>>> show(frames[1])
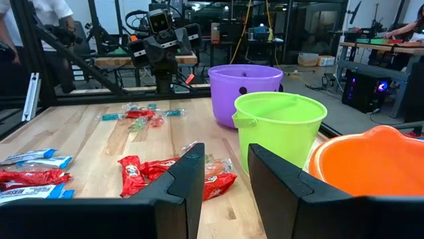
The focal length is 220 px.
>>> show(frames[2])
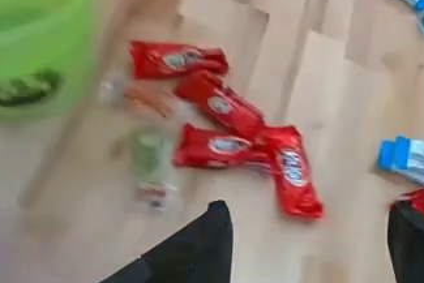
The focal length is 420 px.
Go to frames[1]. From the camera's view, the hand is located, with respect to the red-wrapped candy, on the right.
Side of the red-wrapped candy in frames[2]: right.
